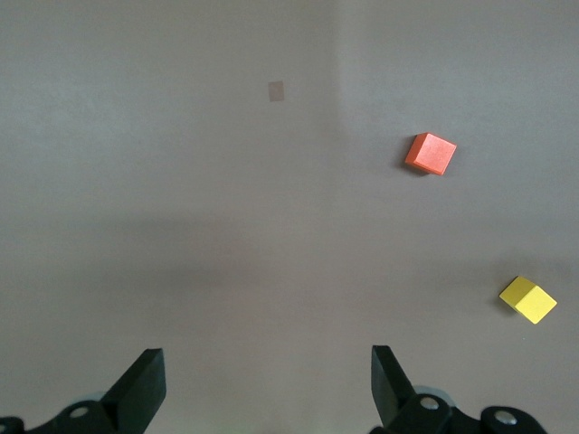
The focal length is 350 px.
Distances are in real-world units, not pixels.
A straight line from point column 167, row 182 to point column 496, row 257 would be fifty-seven centimetres long.
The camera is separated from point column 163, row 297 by sixty-one centimetres.
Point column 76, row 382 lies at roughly sixty-four centimetres from the camera.
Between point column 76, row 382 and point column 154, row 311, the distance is twenty-one centimetres.
